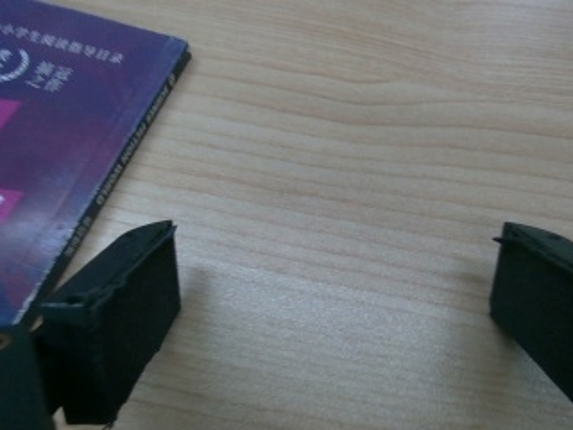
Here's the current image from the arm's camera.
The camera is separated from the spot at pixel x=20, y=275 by 10 cm.
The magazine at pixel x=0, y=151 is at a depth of 12 cm.
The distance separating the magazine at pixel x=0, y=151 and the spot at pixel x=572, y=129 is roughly 18 cm.
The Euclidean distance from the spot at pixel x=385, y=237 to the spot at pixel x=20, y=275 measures 10 cm.
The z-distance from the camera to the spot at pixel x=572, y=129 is 13 cm.
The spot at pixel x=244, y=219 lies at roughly 12 cm from the camera.
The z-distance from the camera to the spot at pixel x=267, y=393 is 9 cm.
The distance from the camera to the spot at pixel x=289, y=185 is 12 cm.
